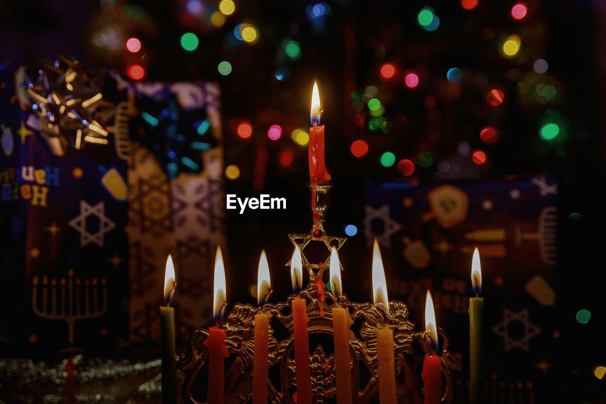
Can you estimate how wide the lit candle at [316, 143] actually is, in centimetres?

Roughly 0.8 cm.

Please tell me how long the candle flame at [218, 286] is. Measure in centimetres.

Roughly 3.8 cm.

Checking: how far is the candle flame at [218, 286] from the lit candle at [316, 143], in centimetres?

Roughly 9.0 cm.

